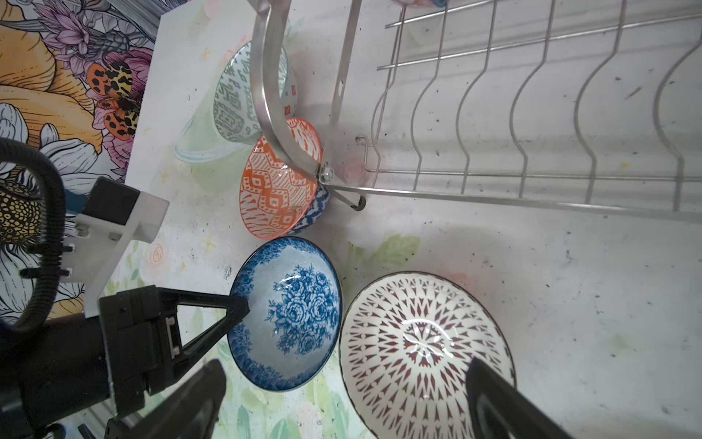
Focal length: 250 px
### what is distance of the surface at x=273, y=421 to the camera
About 278 mm from the camera.

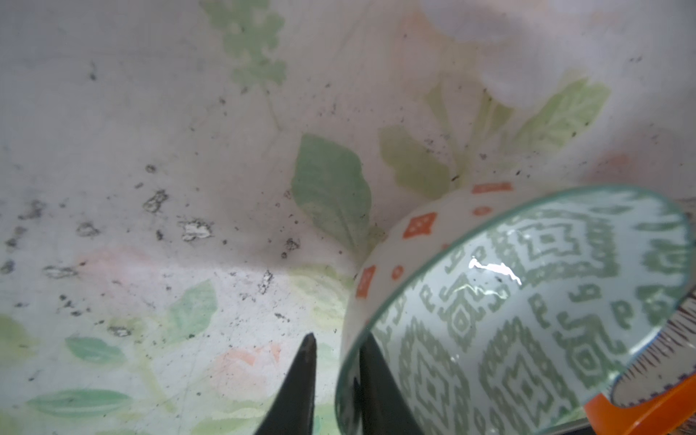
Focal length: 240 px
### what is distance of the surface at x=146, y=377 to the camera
About 117 mm from the camera.

